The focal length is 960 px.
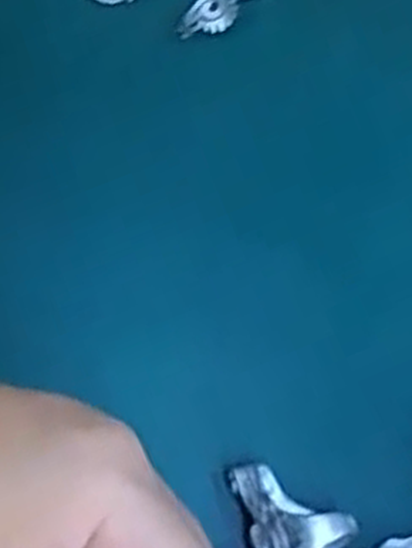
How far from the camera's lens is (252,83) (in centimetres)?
34.4

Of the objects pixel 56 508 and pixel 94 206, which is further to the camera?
pixel 94 206

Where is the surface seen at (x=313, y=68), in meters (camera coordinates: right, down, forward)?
(0.039, -0.074, 0.348)

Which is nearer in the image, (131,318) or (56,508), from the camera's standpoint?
(56,508)

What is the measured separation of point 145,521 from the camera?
0.219 metres

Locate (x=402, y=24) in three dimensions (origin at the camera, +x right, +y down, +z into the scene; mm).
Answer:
(73, -92, 357)

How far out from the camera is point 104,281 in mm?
328

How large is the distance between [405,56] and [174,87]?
3.40 inches

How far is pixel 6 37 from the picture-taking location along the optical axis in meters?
0.341

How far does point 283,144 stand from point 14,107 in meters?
0.097

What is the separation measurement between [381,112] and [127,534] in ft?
0.629

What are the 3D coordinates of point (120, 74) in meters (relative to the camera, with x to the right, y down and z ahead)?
(-0.031, -0.072, 0.340)

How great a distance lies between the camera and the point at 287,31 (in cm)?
34.9

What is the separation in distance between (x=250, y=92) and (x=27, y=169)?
0.084m

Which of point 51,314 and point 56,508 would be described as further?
point 51,314

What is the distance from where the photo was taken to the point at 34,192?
332 millimetres

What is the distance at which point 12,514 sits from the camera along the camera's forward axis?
8.25 inches

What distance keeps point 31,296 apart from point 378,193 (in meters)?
0.125

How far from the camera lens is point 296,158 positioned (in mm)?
342

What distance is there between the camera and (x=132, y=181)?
336 mm

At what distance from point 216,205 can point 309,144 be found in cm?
4.0
